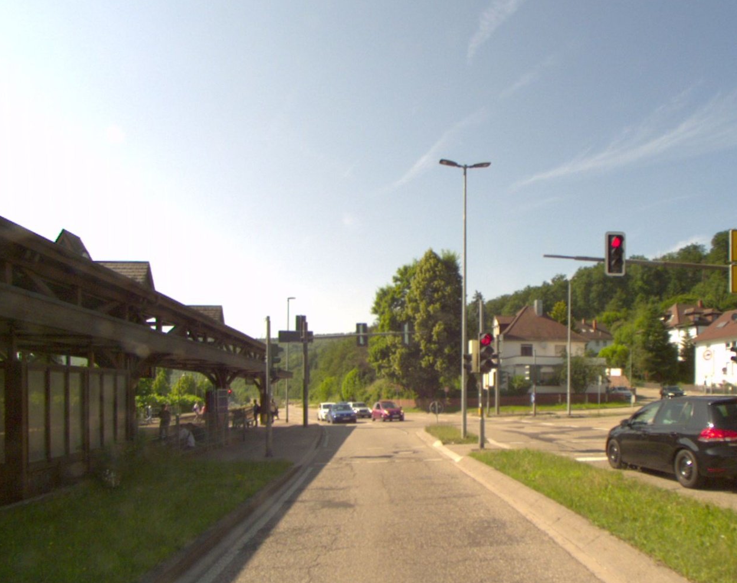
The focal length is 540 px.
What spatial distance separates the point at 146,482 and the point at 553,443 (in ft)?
42.9

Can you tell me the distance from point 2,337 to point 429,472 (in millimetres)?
8467

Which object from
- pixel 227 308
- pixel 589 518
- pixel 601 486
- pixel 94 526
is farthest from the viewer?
pixel 227 308

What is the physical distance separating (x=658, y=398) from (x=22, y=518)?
203ft

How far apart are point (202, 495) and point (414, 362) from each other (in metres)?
46.5

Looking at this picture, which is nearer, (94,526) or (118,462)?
(94,526)

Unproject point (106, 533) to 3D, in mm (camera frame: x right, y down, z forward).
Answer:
(-3175, 2923, 6325)

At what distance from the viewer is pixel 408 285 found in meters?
62.7

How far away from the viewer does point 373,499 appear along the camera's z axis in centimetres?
839

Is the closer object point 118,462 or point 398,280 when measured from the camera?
point 118,462

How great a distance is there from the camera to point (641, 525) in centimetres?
526

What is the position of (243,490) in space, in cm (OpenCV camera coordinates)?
(-202, 321, 843)

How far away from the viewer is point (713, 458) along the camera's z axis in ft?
23.4

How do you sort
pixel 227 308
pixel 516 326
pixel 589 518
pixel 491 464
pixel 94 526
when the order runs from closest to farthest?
pixel 589 518
pixel 94 526
pixel 491 464
pixel 227 308
pixel 516 326

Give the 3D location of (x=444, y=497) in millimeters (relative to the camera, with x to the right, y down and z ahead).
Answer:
(1276, 3413, 8458)

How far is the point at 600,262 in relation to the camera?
16.6m

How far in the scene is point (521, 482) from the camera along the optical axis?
873 centimetres

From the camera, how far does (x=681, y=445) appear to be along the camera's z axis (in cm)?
785

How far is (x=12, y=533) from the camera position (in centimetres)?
643

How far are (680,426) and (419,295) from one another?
49.0m

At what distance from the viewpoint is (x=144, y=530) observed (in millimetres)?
5771

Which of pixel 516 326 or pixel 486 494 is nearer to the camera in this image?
pixel 486 494

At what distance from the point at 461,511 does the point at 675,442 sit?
3.68 meters
